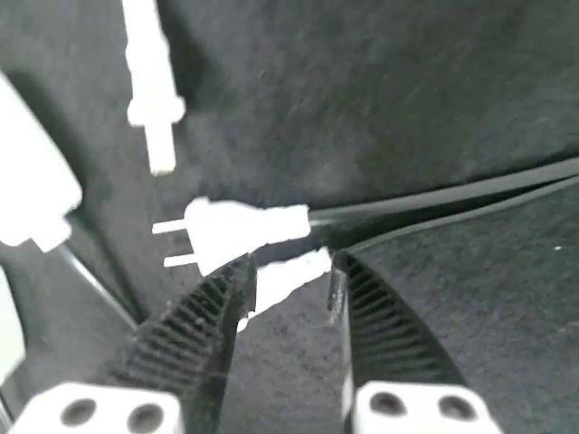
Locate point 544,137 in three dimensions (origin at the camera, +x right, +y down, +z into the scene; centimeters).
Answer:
(7.0, -2.3, 11.7)

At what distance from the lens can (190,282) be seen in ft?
0.516

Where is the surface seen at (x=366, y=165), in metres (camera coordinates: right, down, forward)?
(0.021, -0.016, 0.128)

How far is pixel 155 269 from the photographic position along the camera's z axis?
0.157 meters

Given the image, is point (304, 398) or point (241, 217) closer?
point (241, 217)

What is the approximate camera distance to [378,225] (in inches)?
5.33

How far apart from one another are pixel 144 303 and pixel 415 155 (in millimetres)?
119

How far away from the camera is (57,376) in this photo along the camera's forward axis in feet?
0.631

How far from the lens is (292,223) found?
136mm

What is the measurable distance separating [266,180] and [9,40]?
9.4 cm

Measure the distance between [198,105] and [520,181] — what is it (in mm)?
101

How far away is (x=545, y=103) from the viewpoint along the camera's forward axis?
0.113 m

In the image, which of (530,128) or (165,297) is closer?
(530,128)

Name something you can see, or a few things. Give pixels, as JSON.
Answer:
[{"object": "plug", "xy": [288, 273]}]

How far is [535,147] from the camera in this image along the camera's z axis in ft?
0.389

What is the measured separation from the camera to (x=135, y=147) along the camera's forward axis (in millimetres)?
139
